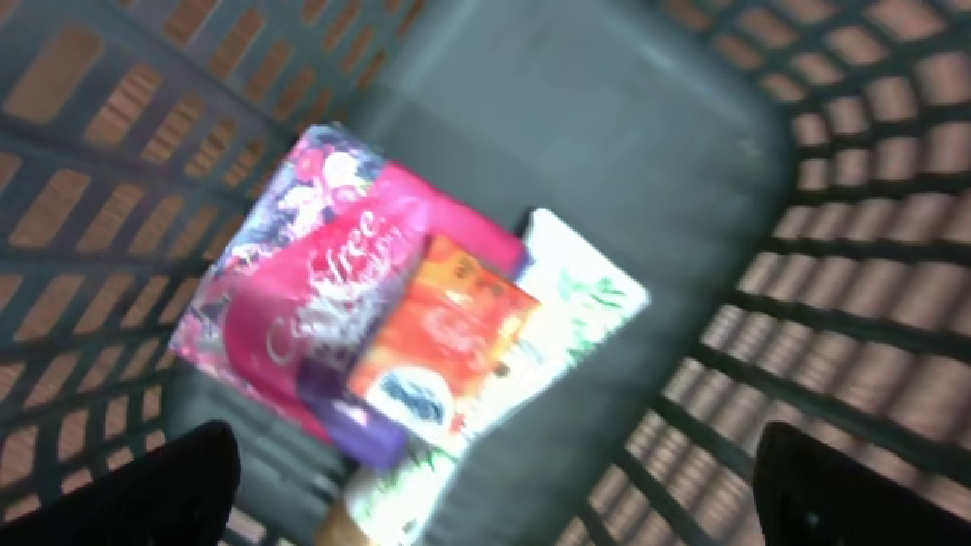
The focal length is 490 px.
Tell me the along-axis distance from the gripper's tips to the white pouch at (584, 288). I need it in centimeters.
16.4
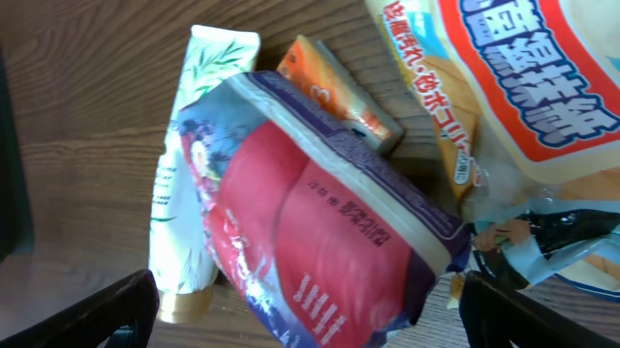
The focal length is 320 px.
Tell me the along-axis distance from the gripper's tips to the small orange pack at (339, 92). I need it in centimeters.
9.0
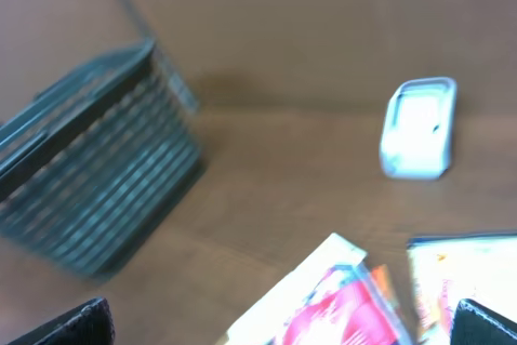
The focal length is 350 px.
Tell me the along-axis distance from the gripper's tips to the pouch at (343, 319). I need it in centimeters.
18.9
